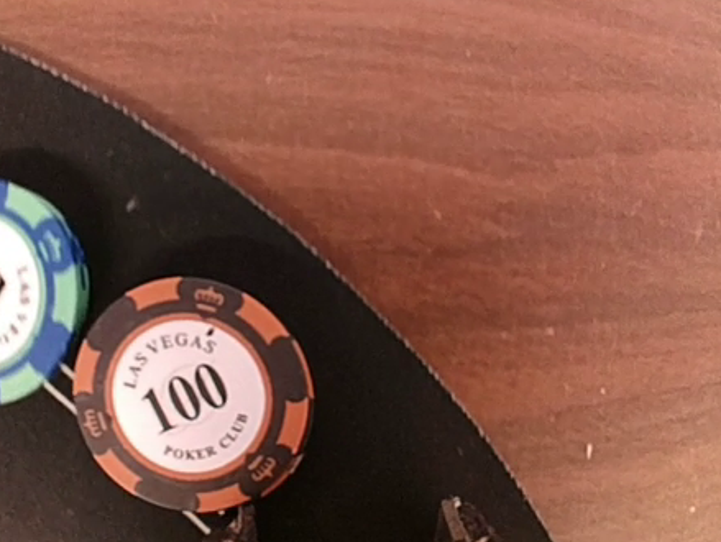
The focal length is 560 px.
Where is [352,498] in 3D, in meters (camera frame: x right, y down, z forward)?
(-0.001, 0.043, 0.099)

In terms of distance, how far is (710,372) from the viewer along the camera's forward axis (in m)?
0.114

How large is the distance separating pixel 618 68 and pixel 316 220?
80 mm

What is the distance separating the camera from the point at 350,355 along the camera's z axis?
0.100 metres

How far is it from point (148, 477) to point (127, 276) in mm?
36

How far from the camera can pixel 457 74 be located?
4.31 inches

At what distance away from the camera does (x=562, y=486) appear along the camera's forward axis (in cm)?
10.7

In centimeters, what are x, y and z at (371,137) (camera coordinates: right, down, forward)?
(0.2, -2.6, 10.6)

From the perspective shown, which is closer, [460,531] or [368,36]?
[460,531]

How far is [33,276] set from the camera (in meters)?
0.083

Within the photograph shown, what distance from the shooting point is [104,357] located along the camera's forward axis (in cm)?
8.5

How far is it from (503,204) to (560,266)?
0.059 ft

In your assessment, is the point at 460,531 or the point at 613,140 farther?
the point at 613,140

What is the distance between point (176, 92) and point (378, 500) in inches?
3.45

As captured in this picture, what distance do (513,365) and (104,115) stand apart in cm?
9.4

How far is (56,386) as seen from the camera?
0.092m

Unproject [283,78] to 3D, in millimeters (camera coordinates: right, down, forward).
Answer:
(-15, -38, 105)

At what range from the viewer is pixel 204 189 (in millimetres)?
98

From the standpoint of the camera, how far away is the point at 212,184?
98 mm

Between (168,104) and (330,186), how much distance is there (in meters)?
0.036
